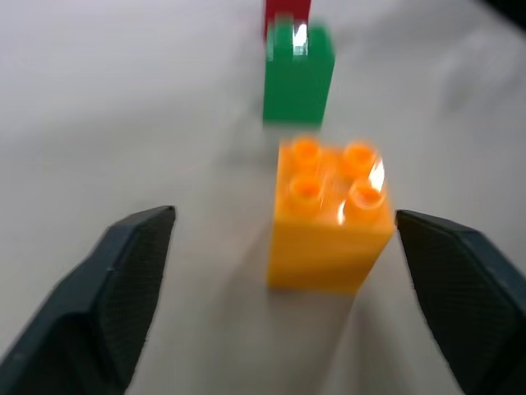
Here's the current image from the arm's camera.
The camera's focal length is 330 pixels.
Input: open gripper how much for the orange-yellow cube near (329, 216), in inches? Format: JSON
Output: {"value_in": 1.3}
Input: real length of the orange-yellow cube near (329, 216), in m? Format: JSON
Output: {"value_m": 0.049}
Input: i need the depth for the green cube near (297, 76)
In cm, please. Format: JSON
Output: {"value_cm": 15.9}
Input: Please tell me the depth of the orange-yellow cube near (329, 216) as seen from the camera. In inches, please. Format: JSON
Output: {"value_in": 3.5}
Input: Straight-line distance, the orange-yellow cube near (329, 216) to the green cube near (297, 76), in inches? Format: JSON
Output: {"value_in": 3.7}
